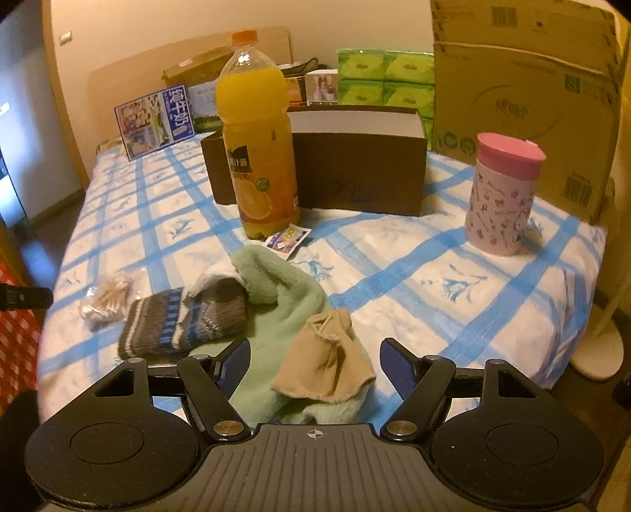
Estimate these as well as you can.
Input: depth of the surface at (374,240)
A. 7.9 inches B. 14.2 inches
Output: B
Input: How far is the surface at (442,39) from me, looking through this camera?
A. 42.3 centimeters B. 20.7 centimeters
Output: A
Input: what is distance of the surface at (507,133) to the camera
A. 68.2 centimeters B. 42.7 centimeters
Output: B
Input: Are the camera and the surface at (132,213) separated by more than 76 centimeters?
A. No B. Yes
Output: A
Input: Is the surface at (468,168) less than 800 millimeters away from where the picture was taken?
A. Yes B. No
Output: A
